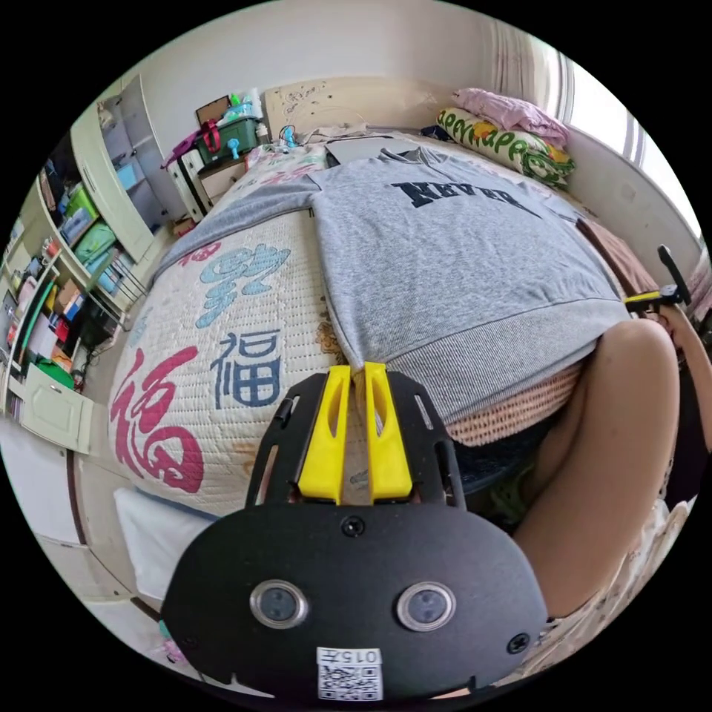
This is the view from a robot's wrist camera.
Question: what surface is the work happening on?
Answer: A bed with a light quilted cover printed with large red and blue Chinese characters.

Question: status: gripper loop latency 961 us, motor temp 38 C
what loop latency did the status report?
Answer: 961 us

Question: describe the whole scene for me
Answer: A gray sweatshirt with dark lettering is spread out on a bed, with a black and yellow gripper in front of it. A person's bare leg is on the right, near a second black and yellow tool. Cluttered shelves stand on the left, and folded bedding is piled by a window at the far right.

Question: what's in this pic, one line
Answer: A fisheye view of a bedroom where a yellow-jawed gripper faces a gray sweatshirt laid out on a bed.

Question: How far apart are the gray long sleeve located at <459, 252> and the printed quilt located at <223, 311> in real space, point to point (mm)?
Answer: Around 440mm

